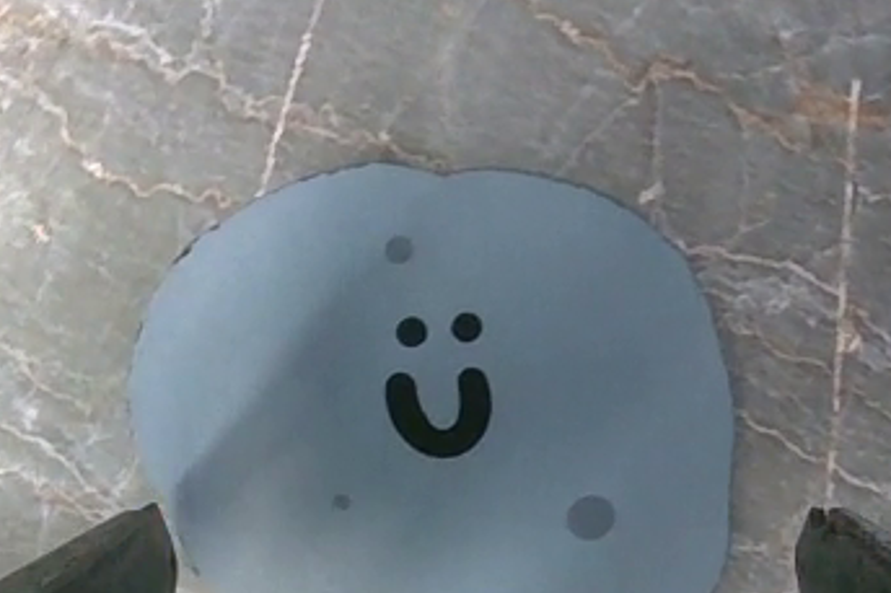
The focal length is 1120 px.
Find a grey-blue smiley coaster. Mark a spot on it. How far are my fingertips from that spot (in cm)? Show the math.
Where the fingertips would meet: pixel (482, 531), depth ≈ 15.0 cm
Grey-blue smiley coaster: pixel (433, 428), depth ≈ 16.0 cm
Forward = object depth - fingertip depth = 16.0 - 15.0 = 1.0 cm
Right of the fingertips ≈ -0.7 cm
Down from the fingertips ≈ -1.3 cm
Straight-line distance = √(forward² + right² + down²) = √(1.0² + (-0.7)² + (-1.3)²) = 1.8 cm
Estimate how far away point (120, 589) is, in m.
0.128
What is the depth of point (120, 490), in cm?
16.0
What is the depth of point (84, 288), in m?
0.152
